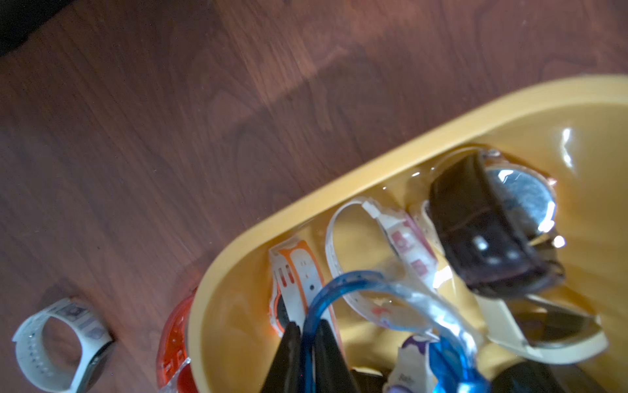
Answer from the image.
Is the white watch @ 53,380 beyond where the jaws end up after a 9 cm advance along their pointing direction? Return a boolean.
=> false
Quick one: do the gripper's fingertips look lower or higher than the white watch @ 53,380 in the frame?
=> higher
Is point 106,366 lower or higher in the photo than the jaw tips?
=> lower
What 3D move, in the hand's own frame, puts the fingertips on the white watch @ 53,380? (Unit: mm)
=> 214 mm to the left, 120 mm down, 37 mm forward
